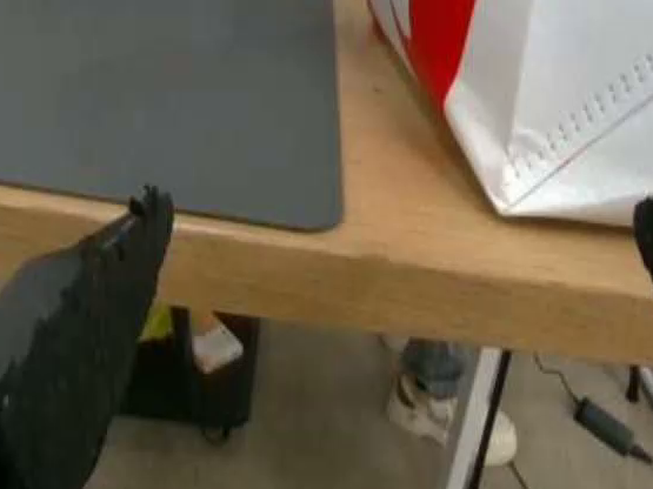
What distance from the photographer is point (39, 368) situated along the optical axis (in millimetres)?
84

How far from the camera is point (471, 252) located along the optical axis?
19.2cm

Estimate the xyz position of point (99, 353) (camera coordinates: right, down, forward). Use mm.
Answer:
(-38, 14, 100)

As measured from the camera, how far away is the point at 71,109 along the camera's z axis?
235mm

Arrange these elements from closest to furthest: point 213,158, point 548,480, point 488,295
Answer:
point 488,295 → point 213,158 → point 548,480

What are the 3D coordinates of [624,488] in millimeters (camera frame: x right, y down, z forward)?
(668, 411, 1254)

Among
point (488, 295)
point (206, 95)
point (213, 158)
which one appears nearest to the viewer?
point (488, 295)

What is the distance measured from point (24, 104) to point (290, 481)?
97.0cm

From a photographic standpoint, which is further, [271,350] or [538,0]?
[271,350]

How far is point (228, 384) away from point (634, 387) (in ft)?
3.602

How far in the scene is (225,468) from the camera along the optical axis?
111.8cm

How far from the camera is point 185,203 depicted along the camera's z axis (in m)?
0.190

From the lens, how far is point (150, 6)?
0.368m

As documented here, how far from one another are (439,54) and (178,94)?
11.8cm

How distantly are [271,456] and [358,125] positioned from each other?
0.963 meters

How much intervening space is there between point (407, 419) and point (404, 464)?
85 mm

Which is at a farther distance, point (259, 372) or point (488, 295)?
point (259, 372)

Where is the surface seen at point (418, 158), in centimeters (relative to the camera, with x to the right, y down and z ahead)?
(4.0, -2.9, 24.7)

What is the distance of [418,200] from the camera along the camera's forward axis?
217mm

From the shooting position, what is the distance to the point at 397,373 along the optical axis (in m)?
1.387

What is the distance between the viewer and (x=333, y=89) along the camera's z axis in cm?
29.9

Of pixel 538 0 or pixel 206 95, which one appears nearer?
pixel 538 0

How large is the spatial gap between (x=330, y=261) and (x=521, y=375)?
140.5cm
